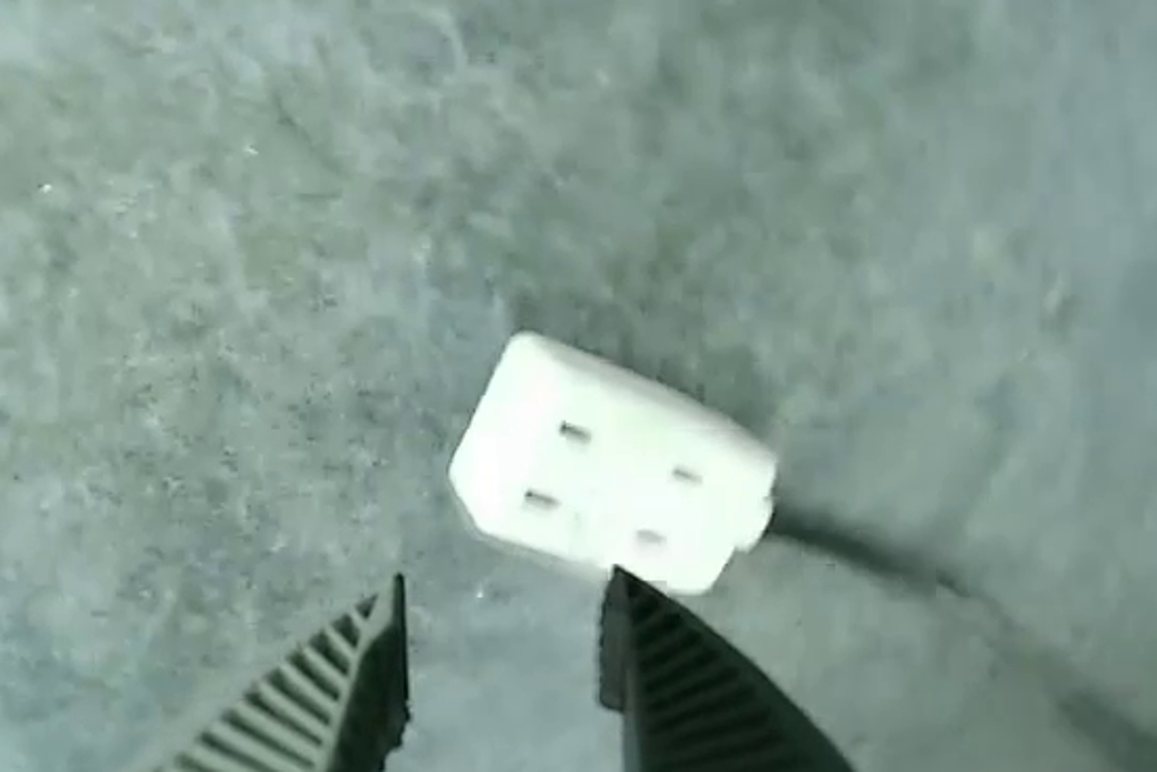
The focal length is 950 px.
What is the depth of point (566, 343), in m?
0.17
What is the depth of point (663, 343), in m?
0.17
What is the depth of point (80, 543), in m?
0.17
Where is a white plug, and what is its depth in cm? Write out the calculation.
Position in the image: (590, 465)
Endpoints: (473, 416), (756, 540)
Size in pixels = √((756 − 473)² + (540 − 416)²) = 309 px
True size ≈ 5.6 cm
Depth = focal length × true size ÷ size in pixels = 950 × 5.6 ÷ 309 = 17.2 cm
